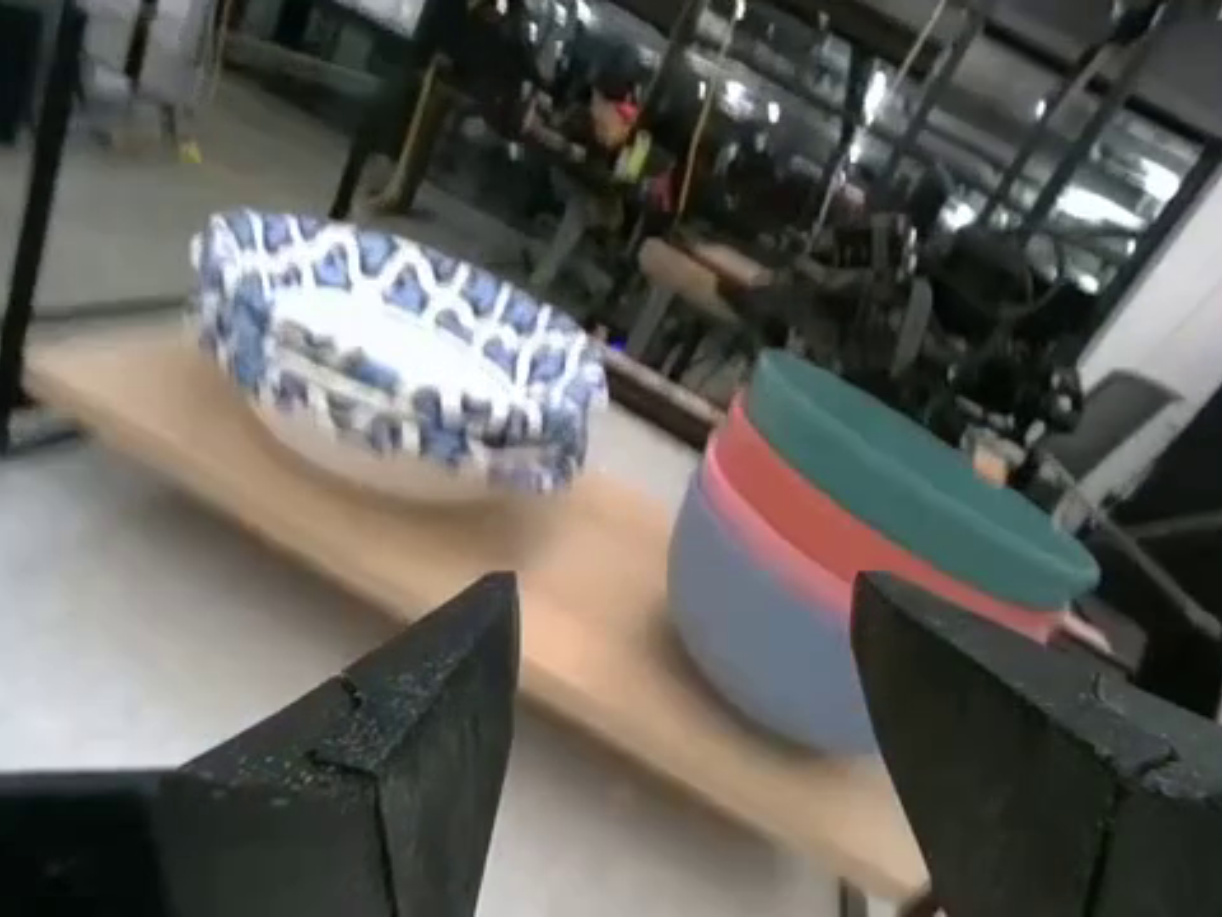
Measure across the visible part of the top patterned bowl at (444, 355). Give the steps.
Physical size ~ 16.9 cm
Edges: (200, 290), (587, 439)
Size in pixels = sqrt((587 - 200)**2 + (439 - 290)**2) = 415 px
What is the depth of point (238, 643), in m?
0.293
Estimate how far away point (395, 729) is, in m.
0.064
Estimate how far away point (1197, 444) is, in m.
3.441
